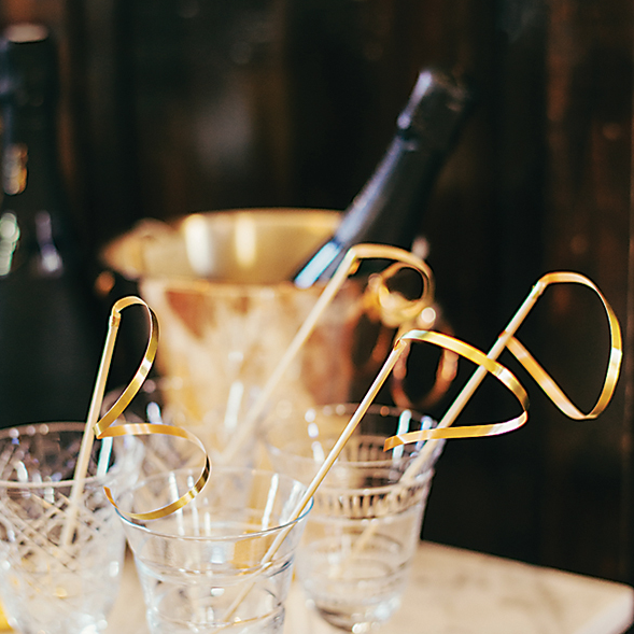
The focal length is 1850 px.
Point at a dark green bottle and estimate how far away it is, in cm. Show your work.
Pixel: (32, 261)
Opposite edges: (26, 25), (36, 422)
Apparent size = sqrt((36 - 26)**2 + (422 - 25)**2) = 397 px
Actual size ~ 24.1 cm
Depth = focal length * actual size / apparent size = 1850 * 24.1 / 397 = 112.3 cm
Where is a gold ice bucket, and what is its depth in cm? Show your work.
Pixel: (242, 310)
Opposite edges: (115, 239), (363, 375)
Apparent size = sqrt((363 - 115)**2 + (375 - 239)**2) = 283 px
Actual size ~ 15.8 cm
Depth = focal length * actual size / apparent size = 1850 * 15.8 / 283 = 103.3 cm
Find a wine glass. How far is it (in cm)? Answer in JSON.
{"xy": [219, 623], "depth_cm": 82.7}
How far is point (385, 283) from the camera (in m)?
0.984
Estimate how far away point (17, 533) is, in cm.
89.8
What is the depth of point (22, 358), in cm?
112.0
